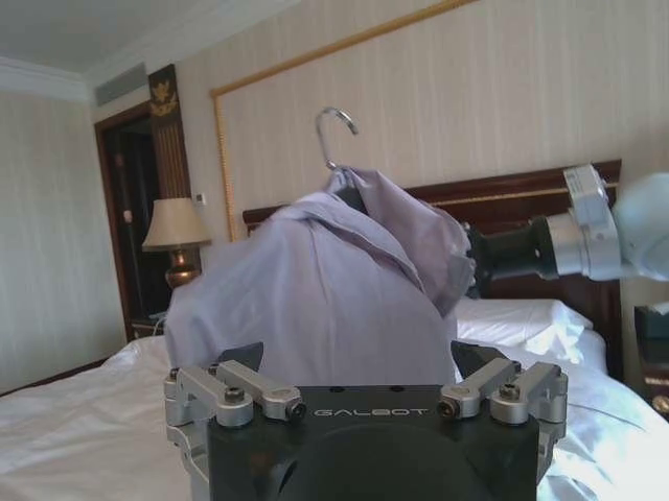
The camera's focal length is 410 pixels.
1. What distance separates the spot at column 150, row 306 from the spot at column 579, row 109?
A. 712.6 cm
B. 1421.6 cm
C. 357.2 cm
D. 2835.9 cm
C
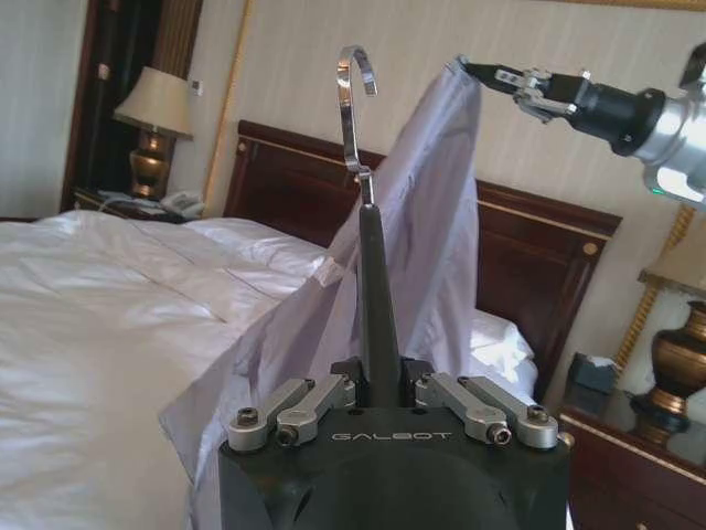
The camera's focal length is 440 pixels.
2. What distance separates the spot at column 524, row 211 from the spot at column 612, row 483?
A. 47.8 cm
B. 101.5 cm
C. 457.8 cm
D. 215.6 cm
B
